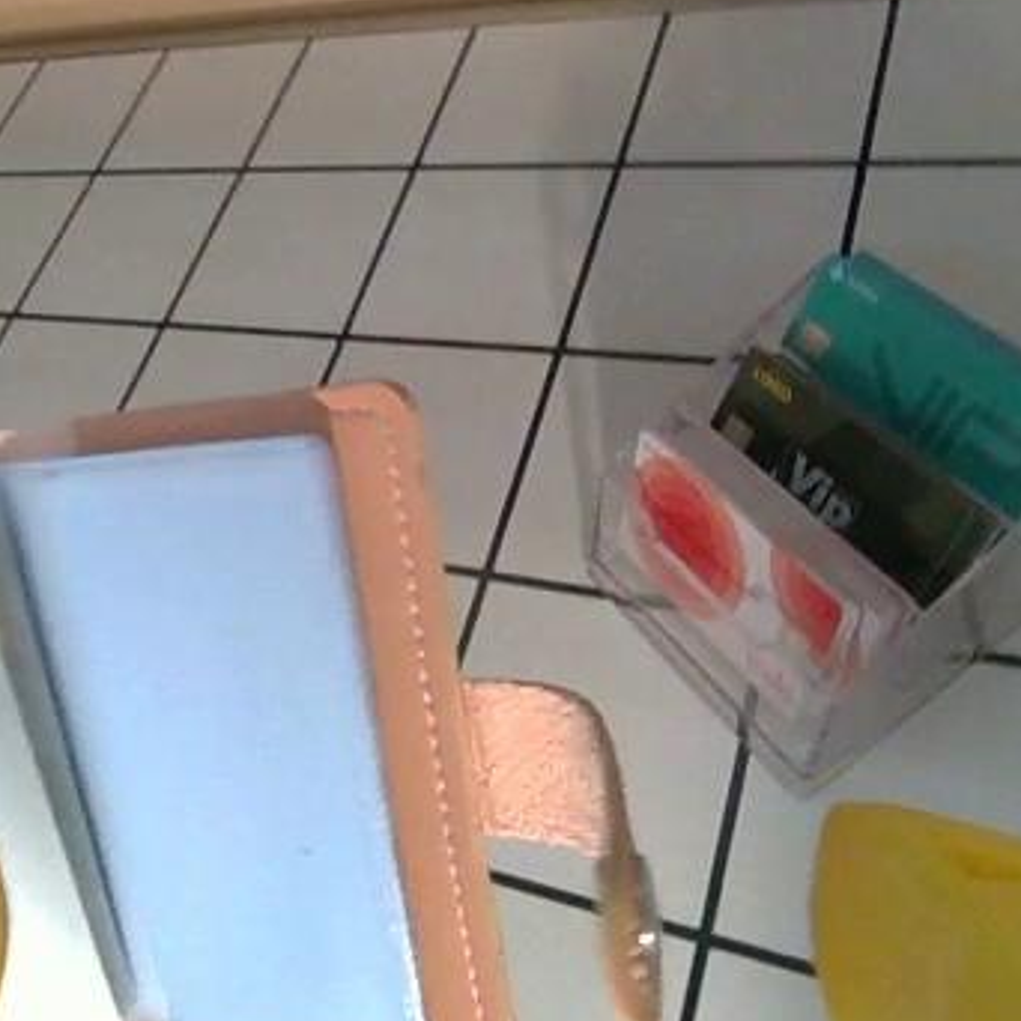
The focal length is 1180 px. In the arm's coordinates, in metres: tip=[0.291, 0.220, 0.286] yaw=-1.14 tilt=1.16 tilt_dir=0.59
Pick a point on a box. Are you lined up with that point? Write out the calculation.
Box: at (855, 506)
Spot straight below the gripper: below the picture
Gap right in the picture ≈ 0.061 m
Gap up in the picture ≈ 0.164 m
Picture right, in the arm's axes = (cos(yaw), sin(yaw)) = (cos(-1.14), sin(-1.14)) = (0.418, -0.909)
Picture up, in the arm's axes = (-sin(yaw), cos(yaw)) = (0.909, 0.418)
Move = gap right * picture right + gap up * picture up = 0.061 * (0.418, -0.909) + 0.164 * (0.909, 0.418) = (0.175, 0.013) m
Goal = tip + move = (0.291, 0.220) + (0.175, 0.013) = (0.466, 0.233) m
Distance to move = sqrt(0.175^2 + 0.013^2) = 0.175 m
Lined up (within 0.02 m)? 0.175 >= 0.02, so no
